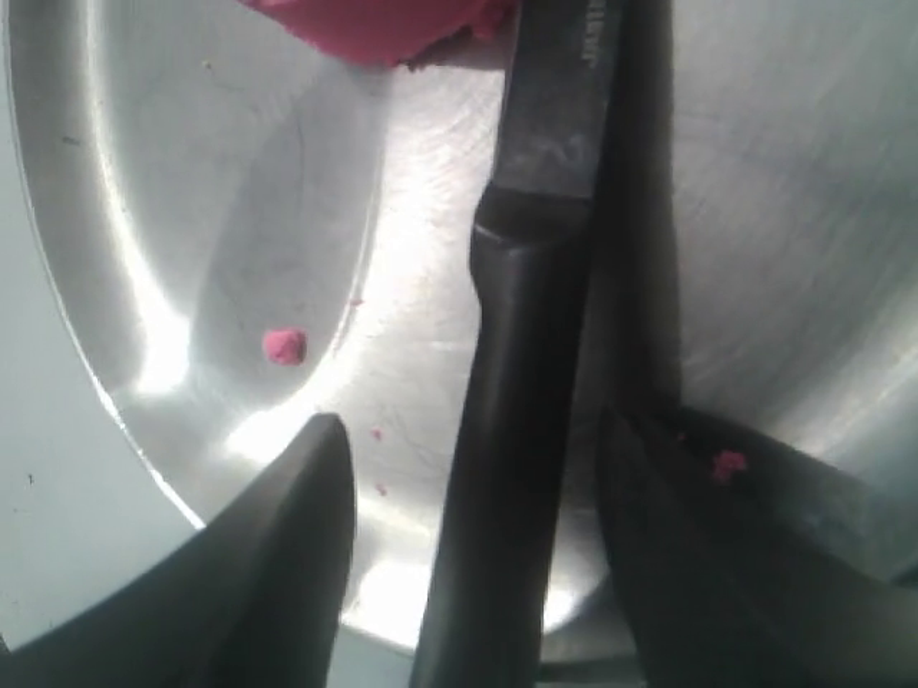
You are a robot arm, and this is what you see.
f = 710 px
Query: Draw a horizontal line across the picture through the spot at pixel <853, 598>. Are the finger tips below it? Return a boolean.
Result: false
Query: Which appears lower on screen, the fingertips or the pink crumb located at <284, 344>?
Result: the fingertips
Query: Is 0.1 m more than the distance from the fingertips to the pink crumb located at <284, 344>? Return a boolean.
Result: true
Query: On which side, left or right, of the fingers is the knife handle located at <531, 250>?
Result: right
